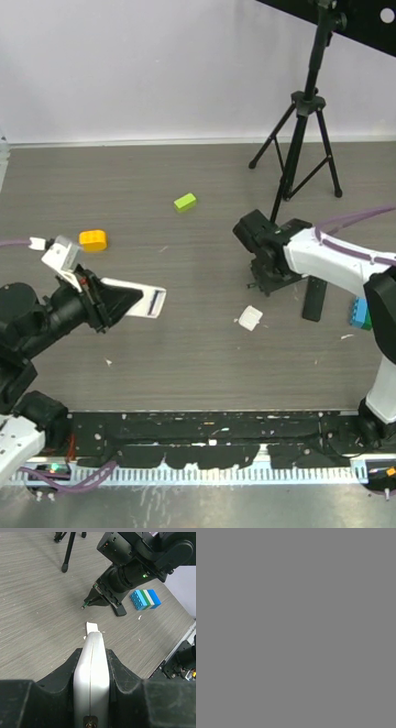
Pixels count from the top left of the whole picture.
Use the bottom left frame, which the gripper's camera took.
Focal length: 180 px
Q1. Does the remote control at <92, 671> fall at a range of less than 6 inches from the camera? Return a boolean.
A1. True

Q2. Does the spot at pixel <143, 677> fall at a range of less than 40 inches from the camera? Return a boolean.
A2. True

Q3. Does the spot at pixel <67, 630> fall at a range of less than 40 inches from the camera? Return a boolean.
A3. True

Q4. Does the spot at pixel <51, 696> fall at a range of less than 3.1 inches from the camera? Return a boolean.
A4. True

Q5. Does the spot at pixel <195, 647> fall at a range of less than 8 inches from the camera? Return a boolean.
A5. False

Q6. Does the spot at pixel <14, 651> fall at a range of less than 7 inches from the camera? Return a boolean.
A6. False

